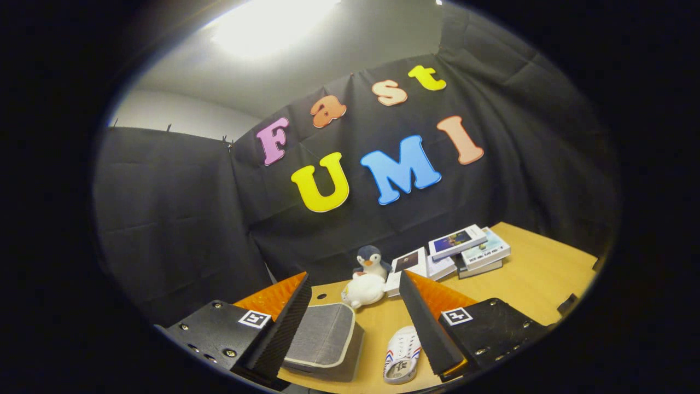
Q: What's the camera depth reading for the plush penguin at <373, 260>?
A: 725 mm.
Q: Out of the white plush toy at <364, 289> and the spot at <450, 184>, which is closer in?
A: The white plush toy at <364, 289>.
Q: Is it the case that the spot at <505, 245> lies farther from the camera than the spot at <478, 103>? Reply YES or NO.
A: NO.
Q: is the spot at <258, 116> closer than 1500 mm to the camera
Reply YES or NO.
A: NO.
